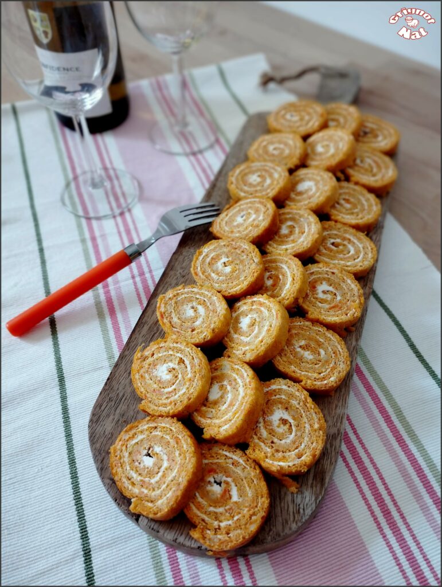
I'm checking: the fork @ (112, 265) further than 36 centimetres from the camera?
yes
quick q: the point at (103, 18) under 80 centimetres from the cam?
yes
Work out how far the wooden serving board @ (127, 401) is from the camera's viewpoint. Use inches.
about 16.6 inches
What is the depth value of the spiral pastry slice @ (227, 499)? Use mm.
about 386 millimetres
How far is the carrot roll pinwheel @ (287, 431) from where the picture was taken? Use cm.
about 40.5 centimetres
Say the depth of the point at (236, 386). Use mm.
about 412 millimetres
